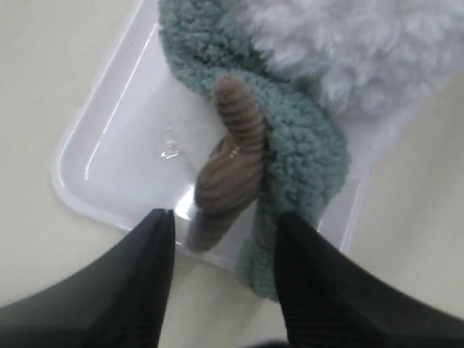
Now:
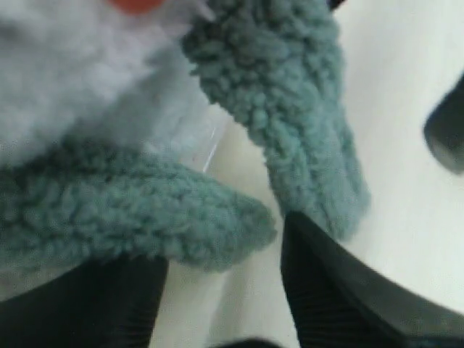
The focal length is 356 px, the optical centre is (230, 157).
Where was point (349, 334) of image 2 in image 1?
on the gripper
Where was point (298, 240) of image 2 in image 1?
on the gripper
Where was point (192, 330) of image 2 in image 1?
hidden
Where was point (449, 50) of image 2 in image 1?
out of view
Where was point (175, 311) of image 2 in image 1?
hidden
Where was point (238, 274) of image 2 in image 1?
[362, 227]
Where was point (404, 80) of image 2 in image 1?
out of view
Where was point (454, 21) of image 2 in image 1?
out of view
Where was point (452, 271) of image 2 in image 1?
out of view
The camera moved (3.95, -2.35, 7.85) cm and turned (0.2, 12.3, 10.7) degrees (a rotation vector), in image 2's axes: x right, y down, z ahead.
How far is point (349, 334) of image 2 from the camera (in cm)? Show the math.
Match in image 1: it moves with the camera, so can't triangulate
Estimated depth ≈ 6.8 cm
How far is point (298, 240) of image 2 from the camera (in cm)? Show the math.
Match in image 1: it moves with the camera, so can't triangulate
Estimated depth ≈ 10.6 cm
